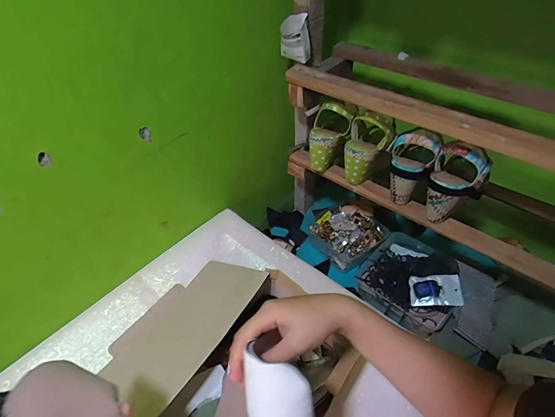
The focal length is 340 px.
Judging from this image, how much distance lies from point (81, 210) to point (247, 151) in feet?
1.253

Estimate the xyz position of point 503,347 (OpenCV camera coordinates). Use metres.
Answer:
(0.453, 0.279, 0.675)

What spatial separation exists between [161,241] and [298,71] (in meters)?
0.435

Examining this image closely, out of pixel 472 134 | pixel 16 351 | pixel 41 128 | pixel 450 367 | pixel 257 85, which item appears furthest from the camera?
pixel 257 85

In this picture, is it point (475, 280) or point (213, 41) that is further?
point (475, 280)

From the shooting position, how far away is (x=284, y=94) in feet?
2.525

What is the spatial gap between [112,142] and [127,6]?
19.3cm

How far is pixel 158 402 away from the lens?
1.529 ft

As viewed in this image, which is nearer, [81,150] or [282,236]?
[81,150]

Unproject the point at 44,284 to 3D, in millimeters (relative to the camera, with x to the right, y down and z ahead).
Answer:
(-378, 123, 546)

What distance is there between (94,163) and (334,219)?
1.849 feet

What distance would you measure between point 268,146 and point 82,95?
0.450 metres

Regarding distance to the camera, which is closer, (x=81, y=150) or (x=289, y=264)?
(x=81, y=150)

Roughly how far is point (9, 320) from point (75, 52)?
0.422 metres

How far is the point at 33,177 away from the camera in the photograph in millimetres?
465

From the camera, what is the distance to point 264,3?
2.008 ft

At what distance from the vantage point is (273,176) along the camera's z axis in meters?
0.909

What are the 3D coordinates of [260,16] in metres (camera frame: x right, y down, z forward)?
(-0.032, -0.357, 0.626)

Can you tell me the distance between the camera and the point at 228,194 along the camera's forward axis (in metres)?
0.814

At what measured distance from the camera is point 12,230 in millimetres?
475

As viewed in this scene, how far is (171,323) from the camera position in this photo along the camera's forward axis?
582 millimetres

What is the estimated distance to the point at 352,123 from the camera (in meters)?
0.666

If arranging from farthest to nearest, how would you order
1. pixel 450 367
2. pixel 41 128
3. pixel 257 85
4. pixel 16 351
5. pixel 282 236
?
1. pixel 282 236
2. pixel 257 85
3. pixel 16 351
4. pixel 41 128
5. pixel 450 367
